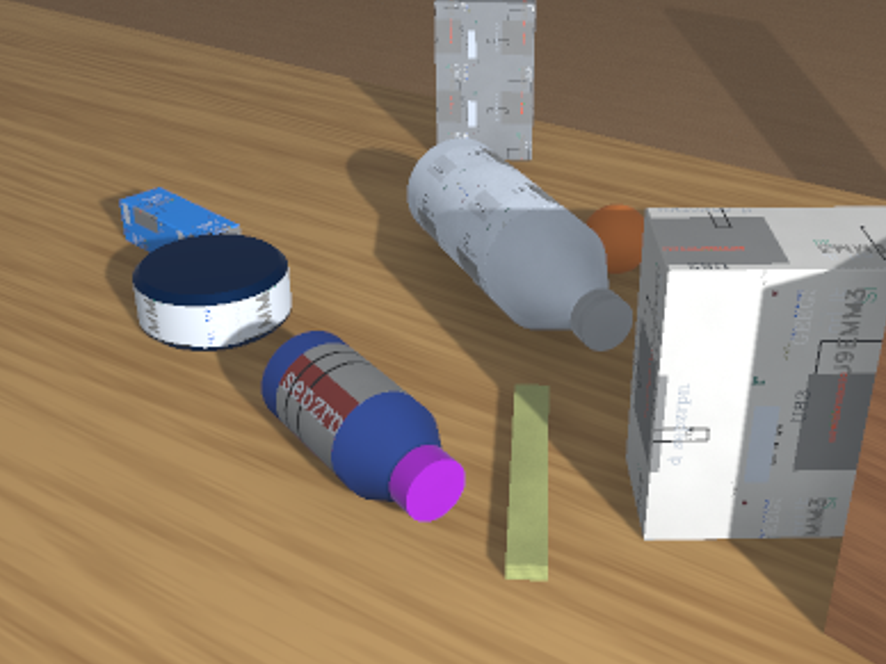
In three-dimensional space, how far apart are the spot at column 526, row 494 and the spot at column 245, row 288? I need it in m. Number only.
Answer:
0.208
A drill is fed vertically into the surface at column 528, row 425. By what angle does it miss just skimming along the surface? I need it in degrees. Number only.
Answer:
90
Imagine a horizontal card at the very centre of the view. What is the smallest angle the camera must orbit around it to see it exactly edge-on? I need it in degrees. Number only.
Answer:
30
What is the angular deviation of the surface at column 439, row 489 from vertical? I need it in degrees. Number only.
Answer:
0
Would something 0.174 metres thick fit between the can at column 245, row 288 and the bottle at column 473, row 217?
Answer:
No
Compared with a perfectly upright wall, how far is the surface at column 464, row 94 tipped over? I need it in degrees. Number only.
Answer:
0
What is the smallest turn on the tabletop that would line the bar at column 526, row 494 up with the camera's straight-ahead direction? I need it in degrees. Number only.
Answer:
5
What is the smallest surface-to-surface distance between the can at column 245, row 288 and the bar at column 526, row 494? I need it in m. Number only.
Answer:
0.146
